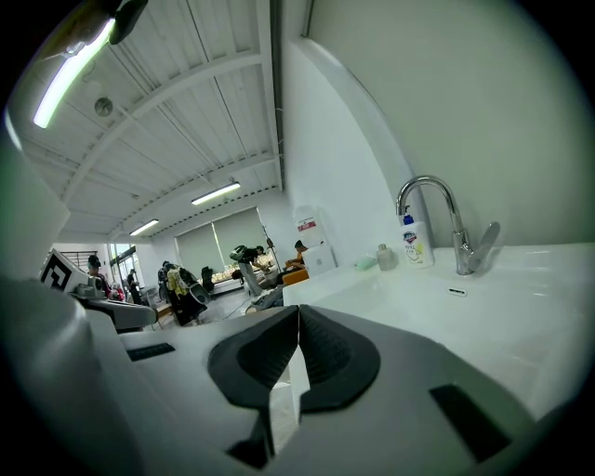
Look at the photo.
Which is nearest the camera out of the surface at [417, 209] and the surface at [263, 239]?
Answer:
That would be the surface at [417, 209].
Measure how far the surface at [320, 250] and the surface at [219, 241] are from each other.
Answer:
roughly 3.97 m
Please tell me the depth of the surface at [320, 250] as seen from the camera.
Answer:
Somewhere near 1.48 m.
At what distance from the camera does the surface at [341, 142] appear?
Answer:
About 0.68 m.
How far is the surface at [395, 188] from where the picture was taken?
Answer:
The surface at [395, 188] sits about 0.49 m away.
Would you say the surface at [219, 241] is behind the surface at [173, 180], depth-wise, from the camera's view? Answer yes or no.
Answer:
yes
